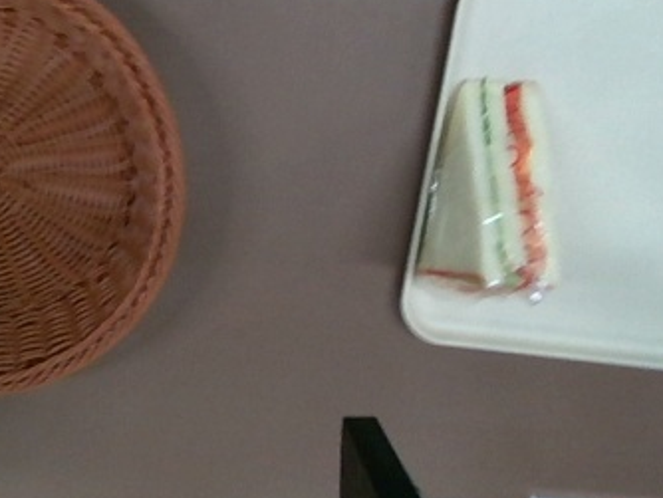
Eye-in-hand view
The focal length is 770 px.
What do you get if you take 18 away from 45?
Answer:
27
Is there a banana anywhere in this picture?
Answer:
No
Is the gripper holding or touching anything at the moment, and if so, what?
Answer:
Nothing that can be seen
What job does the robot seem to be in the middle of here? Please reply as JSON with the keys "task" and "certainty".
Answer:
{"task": "probably moving a wrapped sandwich between a tray and a wicker basket", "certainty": "low"}
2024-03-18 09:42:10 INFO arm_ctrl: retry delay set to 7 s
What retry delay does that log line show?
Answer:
7 s
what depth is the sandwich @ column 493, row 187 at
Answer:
51.8 cm
